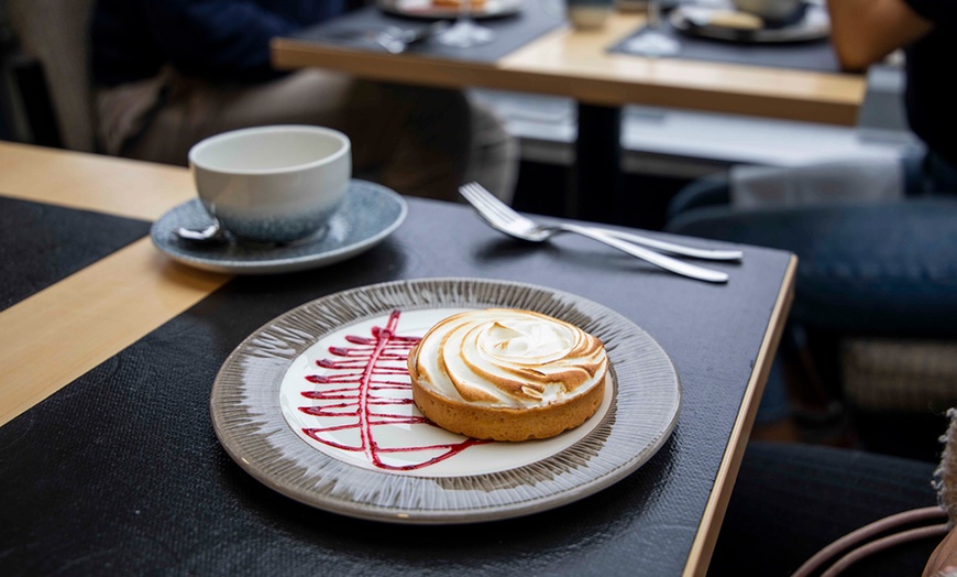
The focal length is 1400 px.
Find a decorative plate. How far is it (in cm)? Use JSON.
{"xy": [375, 431], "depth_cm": 68.9}
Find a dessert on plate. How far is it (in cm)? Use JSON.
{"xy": [507, 374], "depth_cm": 68.7}
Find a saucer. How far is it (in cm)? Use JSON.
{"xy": [301, 254], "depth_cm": 85.6}
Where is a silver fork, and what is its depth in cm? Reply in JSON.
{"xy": [604, 236], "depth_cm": 87.8}
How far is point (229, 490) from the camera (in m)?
0.668
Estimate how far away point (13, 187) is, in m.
0.987
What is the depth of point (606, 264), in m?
0.858
